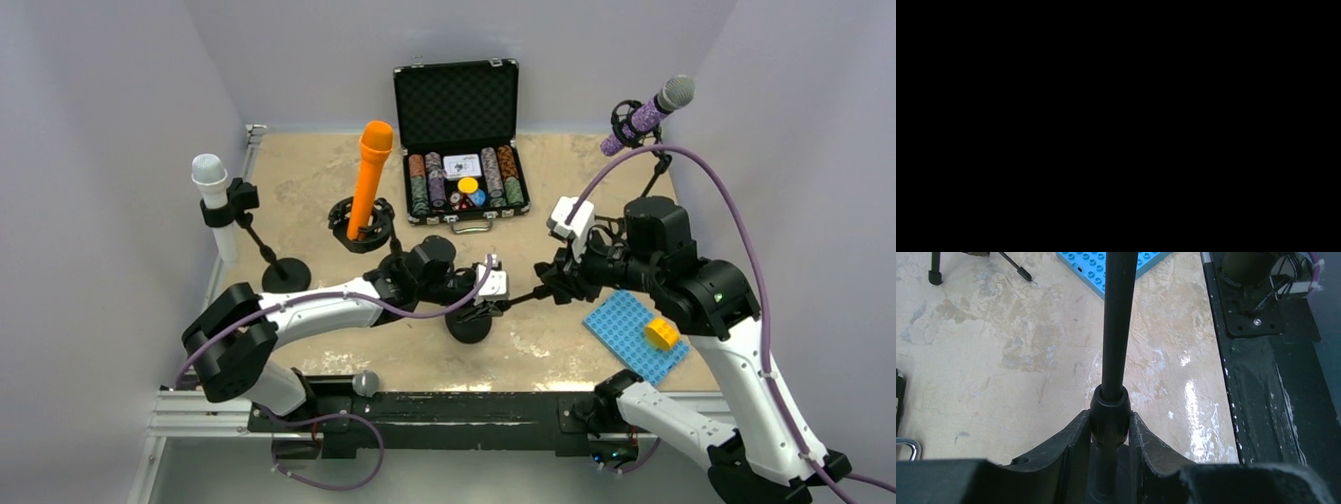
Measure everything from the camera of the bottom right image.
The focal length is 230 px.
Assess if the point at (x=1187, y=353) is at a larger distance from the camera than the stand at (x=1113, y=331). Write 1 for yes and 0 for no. 1
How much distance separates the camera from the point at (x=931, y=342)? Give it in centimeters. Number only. 33.0
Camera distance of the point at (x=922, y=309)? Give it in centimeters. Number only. 35.1
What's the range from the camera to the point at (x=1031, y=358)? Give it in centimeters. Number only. 31.0
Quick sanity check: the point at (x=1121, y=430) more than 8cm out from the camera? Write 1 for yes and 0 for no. 1
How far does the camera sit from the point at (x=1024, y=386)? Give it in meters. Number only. 0.298
